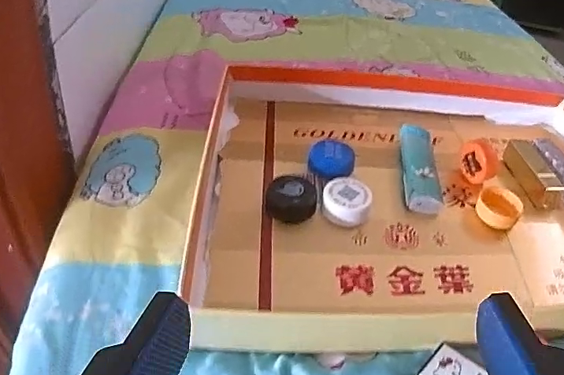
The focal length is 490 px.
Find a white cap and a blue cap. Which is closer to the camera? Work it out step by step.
White cap: pixel (347, 201), depth ~ 27.8 cm
Blue cap: pixel (330, 159), depth ~ 30.8 cm
Comparison: 27.8 < 30.8
Closer: white cap
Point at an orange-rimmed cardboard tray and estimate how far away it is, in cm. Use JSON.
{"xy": [405, 279], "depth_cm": 25.8}
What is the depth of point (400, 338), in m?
0.21
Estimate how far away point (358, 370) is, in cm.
21.0
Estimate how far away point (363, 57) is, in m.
0.49
